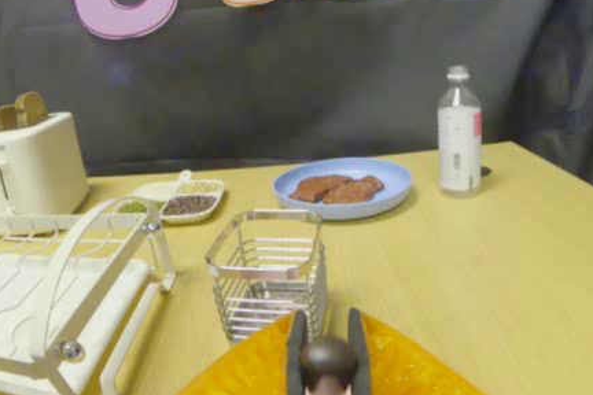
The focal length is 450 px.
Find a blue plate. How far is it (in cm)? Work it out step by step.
Pixel: (343, 166)
Endpoints: (273, 189), (409, 189)
Size in pixels = 409 - 273 = 136 px
True size ≈ 20.8 cm
Distance = focal length × true size / size in pixels = 450 × 20.8 / 136 = 68.8 cm
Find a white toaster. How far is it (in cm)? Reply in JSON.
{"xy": [26, 162], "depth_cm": 52.8}
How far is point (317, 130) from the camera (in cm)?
95.7
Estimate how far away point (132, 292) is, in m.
0.38
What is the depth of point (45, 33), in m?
0.87
